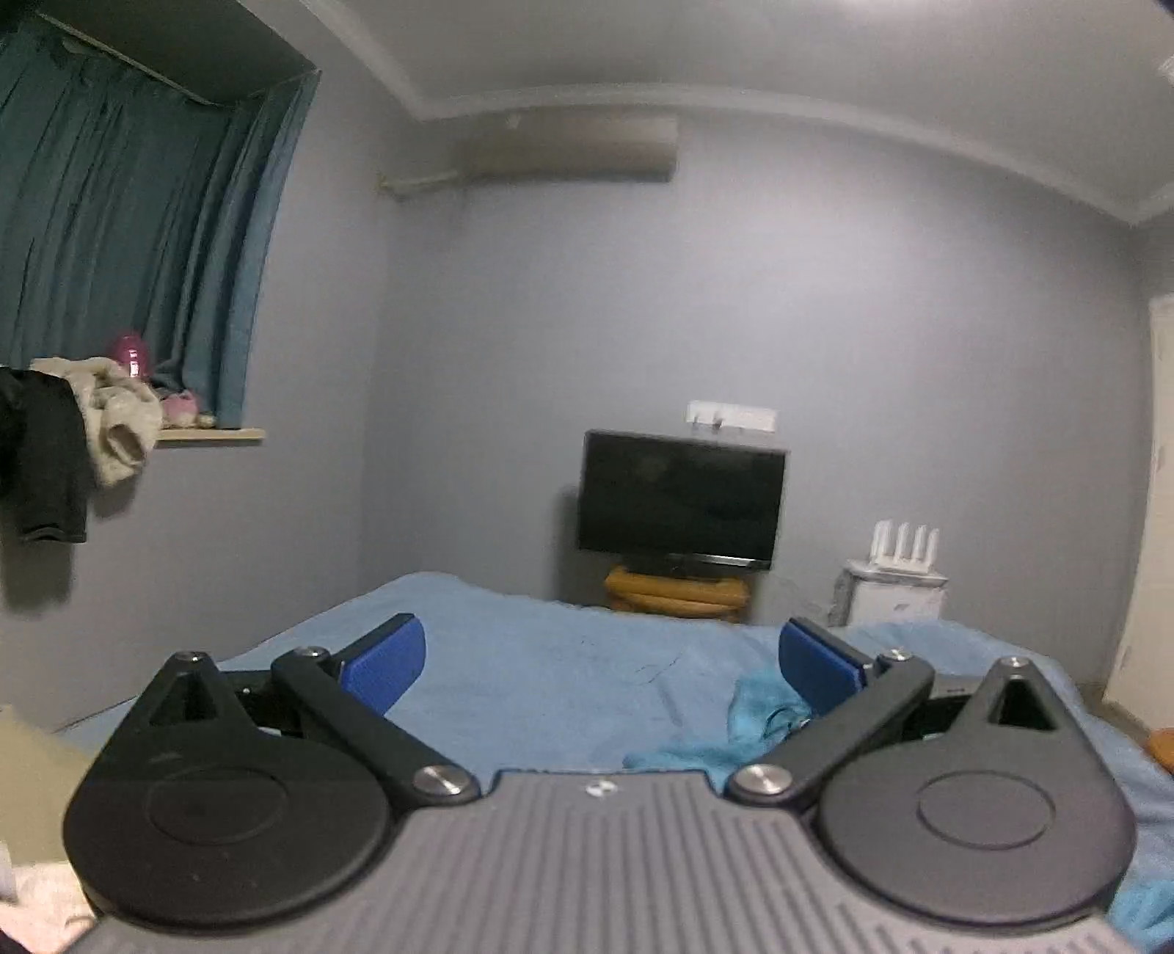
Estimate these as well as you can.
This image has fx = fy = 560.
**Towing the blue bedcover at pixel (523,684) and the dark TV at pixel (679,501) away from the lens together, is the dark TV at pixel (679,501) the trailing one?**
no

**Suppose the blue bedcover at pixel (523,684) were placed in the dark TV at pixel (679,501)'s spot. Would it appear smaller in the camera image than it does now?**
yes

